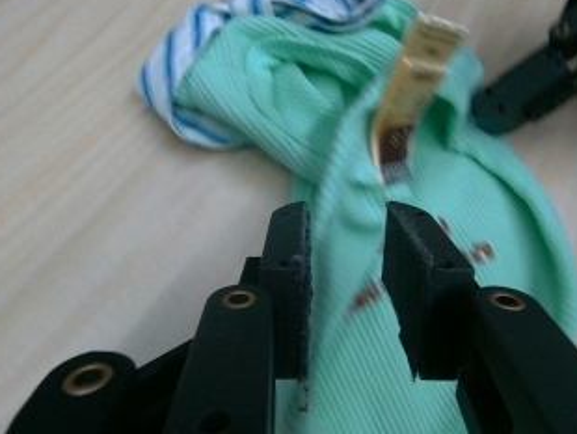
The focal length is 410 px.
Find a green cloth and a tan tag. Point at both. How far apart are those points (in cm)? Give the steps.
Green cloth: at (496, 230), depth ≈ 18.2 cm
Tan tag: at (406, 107), depth ≈ 14.7 cm
Difference across the image ≈ 6.7 cm
Depth difference = 18.2 - 14.7 = 3.5 cm
Total distance = √(difference across the image² + depth difference²) = √(6.7² + 3.5²) = 7.6 cm
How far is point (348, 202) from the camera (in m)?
0.147
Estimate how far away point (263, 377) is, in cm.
5.4
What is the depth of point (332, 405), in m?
0.144
